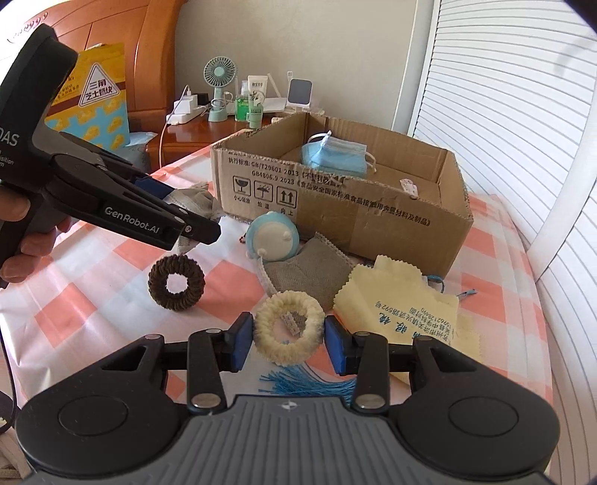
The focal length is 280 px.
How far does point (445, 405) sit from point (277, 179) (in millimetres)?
220

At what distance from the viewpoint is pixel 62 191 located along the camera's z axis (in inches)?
3.66

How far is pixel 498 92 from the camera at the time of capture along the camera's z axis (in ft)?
1.281

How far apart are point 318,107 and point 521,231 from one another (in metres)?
0.758

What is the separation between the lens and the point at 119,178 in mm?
135

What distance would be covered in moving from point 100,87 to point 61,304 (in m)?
0.625

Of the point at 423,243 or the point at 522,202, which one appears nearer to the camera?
the point at 423,243

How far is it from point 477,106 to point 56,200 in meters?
0.745

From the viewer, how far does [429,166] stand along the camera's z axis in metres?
0.387

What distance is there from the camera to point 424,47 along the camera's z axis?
0.678 metres

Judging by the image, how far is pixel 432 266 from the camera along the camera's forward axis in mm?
224

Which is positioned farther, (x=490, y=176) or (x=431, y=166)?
(x=490, y=176)

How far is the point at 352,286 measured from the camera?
0.614 ft

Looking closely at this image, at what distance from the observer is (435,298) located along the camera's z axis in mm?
200

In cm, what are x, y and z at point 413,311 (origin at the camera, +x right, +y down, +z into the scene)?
(9.0, 4.1, 18.8)

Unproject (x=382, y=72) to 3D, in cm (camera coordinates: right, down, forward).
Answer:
(32.1, -64.5, 78.8)

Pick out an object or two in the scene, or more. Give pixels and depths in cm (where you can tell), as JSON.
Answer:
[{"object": "cream fuzzy ring-shaped hair tie", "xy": [289, 327]}, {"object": "blue fringe tassel", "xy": [306, 384], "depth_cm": 16.5}, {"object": "dark brown knitted hair tie", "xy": [176, 284]}]
